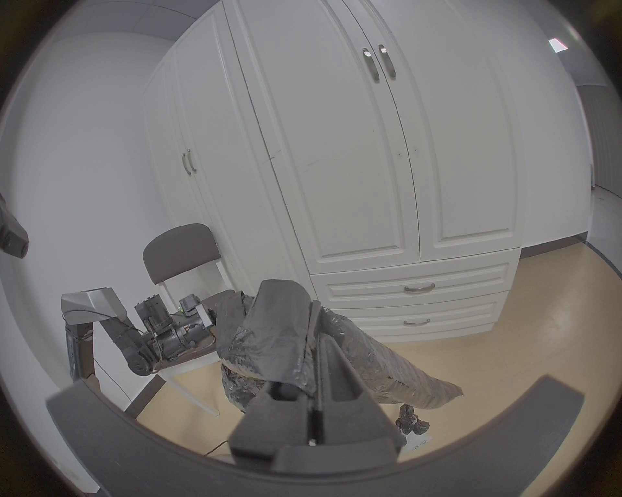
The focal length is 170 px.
### Point (423, 308) is how far from the camera?
A: 22 inches
B: 36 inches
A

### Need the camera-distance difference: point (215, 214) minus point (451, 221).
A: 11 inches
B: 2 inches
C: 6 inches
D: 4 inches
A

### Determine whether point (161, 196) is located at a distance greater than 20 inches from the camera.
A: Yes
B: No
A

### Estimate depth: point (246, 210).
A: 24 inches
B: 34 inches
A

### What's nearer the camera in this picture, point (192, 248) or point (348, 214)?
A: point (192, 248)
B: point (348, 214)
B

### what's the real distance point (246, 210) to point (423, 308)
A: 7 inches
B: 14 inches
C: 31 inches
C

### Straight-line distance, point (348, 214) to point (215, 214)?
A: 22 inches
B: 46 inches
A

